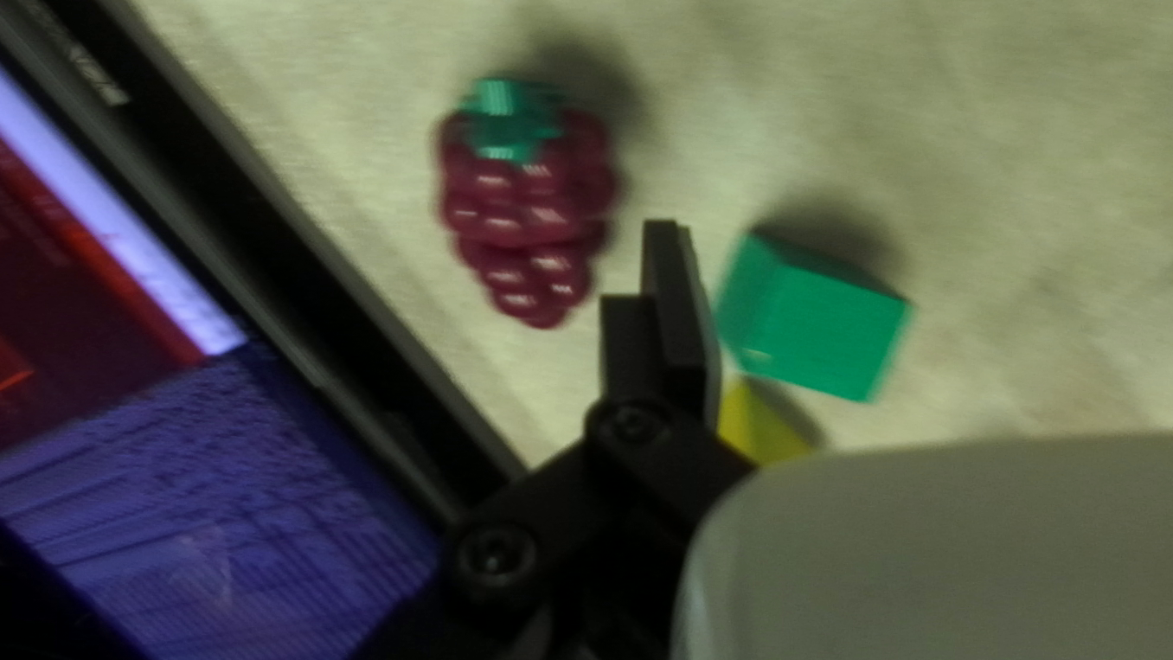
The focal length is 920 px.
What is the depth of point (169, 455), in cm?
28.2
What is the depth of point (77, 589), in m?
0.353
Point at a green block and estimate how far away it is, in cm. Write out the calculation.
Position in the image: (808, 317)
Endpoints: (722, 291), (891, 352)
Apparent size = √((891 − 722)² + (352 − 291)²) = 180 px
Physical size ≈ 4.8 cm
Distance = focal length × physical size / apparent size = 920 × 4.8 / 180 = 24.5 cm
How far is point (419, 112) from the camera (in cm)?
24.7
